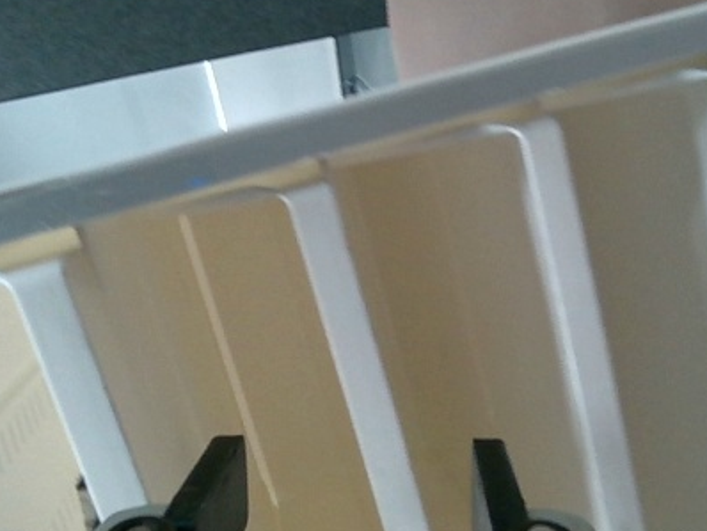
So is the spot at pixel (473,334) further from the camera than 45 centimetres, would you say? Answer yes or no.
no
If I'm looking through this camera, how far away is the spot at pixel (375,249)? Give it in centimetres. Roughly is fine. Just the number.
26
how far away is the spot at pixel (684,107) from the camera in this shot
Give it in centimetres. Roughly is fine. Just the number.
22
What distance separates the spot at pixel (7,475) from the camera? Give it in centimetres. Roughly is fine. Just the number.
26
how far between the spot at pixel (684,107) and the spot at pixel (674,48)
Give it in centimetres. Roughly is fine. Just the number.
4
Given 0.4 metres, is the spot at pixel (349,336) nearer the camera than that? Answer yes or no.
yes
